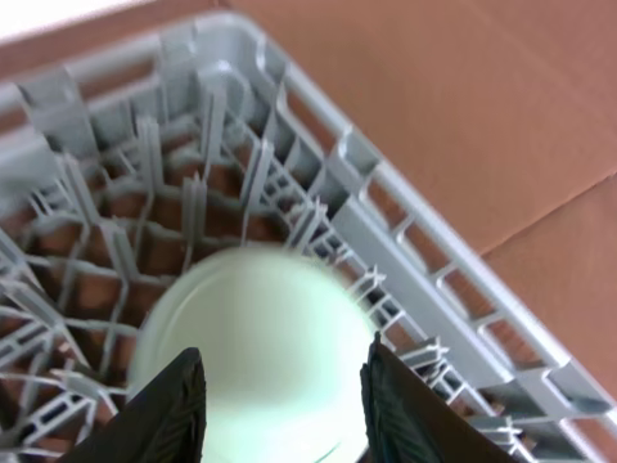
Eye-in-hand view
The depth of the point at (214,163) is 34.5 centimetres.
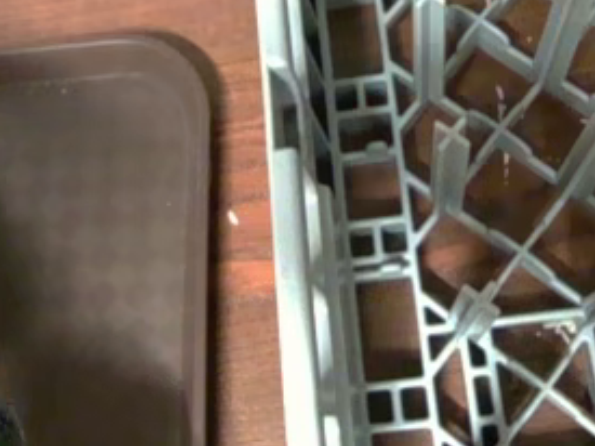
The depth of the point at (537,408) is 26.8 centimetres.
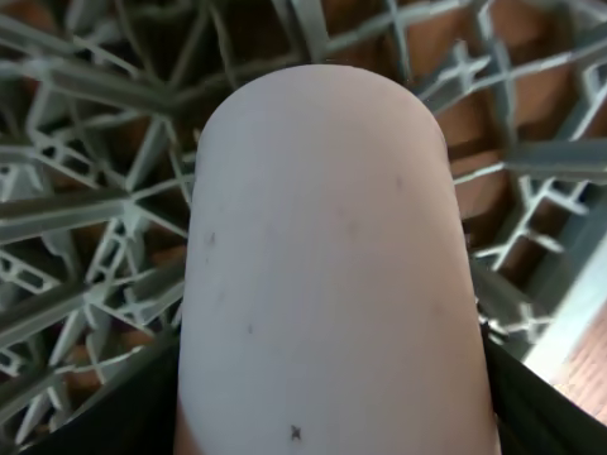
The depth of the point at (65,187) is 21.0 centimetres.
